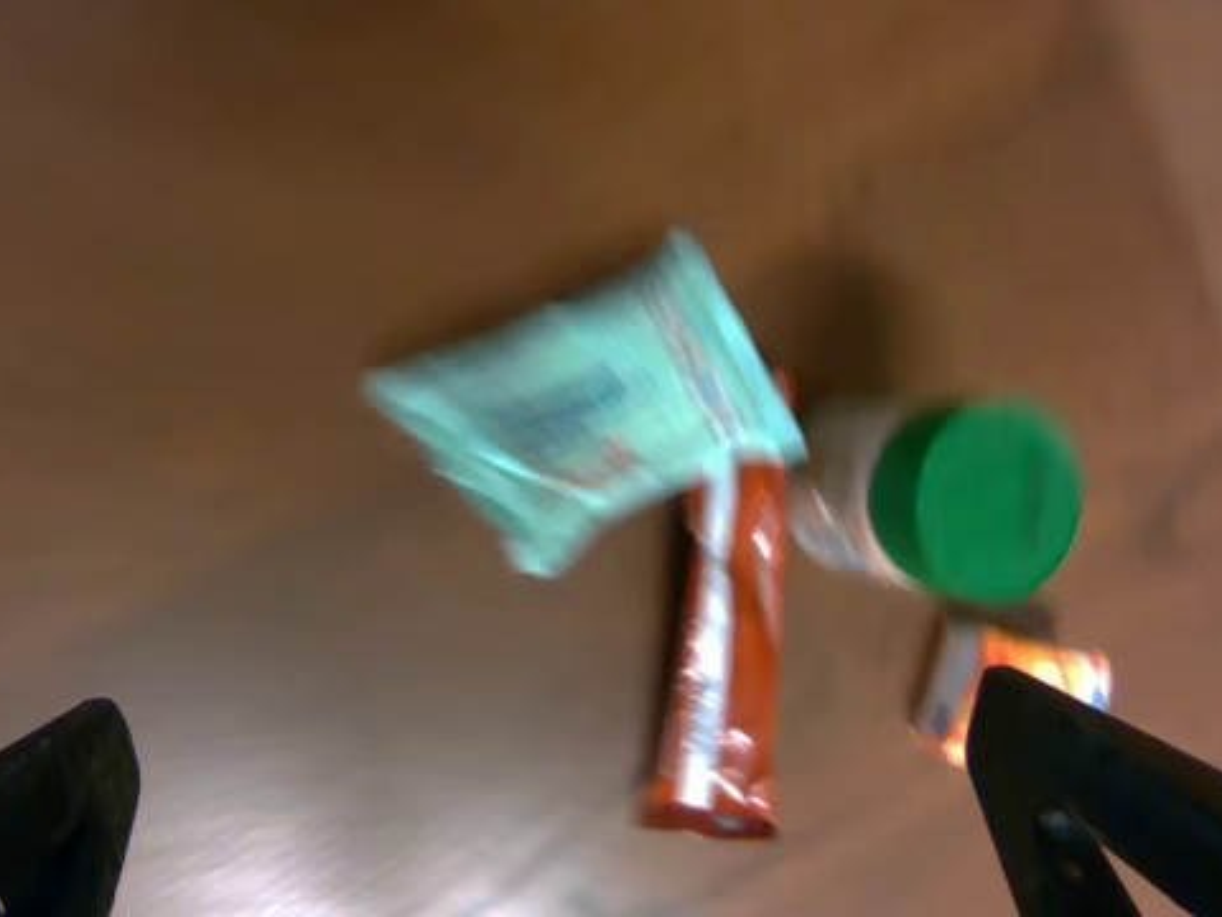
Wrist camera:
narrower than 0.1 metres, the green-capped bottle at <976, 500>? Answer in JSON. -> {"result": true}
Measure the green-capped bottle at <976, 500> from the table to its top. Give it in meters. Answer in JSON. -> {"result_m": 0.086}
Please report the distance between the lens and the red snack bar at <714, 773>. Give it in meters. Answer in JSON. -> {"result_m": 0.304}
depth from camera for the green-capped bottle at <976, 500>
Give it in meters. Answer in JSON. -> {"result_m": 0.260}
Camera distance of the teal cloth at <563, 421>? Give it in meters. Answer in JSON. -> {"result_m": 0.283}
